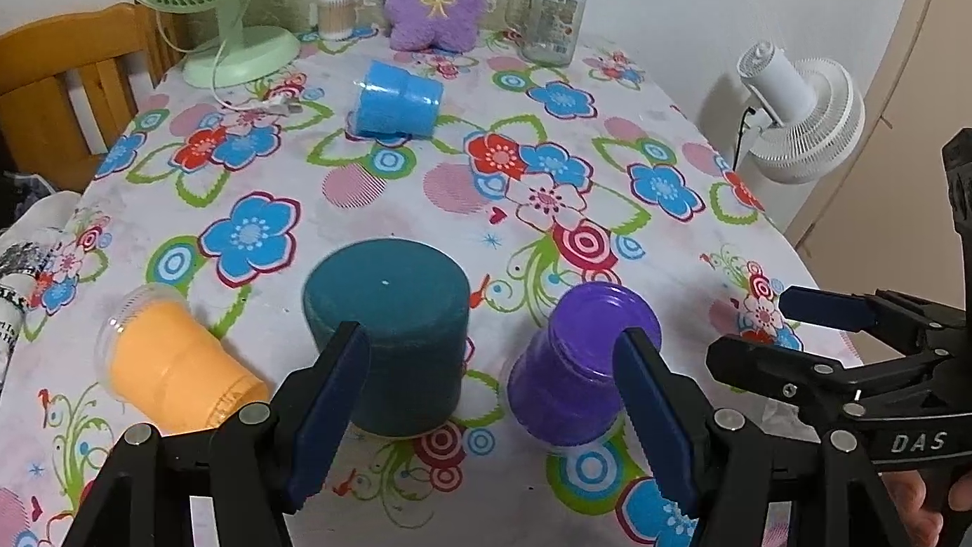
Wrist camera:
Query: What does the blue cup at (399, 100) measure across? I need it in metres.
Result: 0.072
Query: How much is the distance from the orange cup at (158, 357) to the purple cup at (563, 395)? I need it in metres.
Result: 0.192
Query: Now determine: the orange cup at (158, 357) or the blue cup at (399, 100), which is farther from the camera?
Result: blue cup
